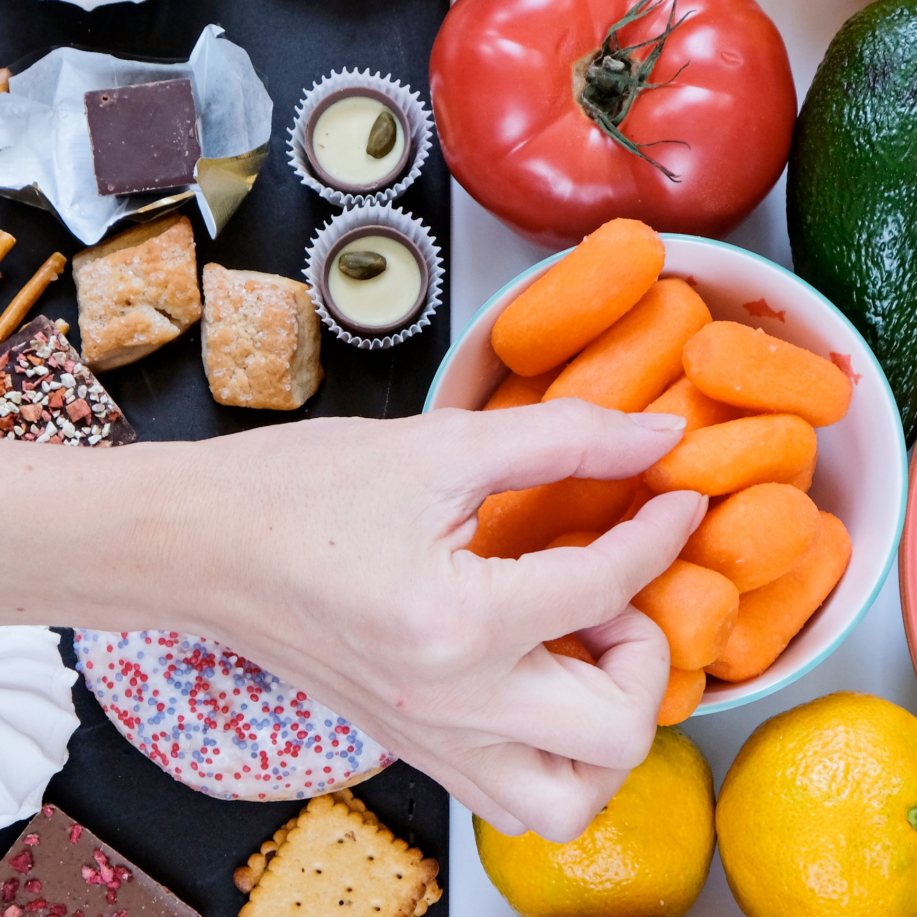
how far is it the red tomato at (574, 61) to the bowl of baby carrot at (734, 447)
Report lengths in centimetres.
They're about 11.4 cm apart.
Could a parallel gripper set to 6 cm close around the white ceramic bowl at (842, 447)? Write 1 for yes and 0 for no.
0
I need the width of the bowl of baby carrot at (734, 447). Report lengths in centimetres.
Around 11.3 cm across.
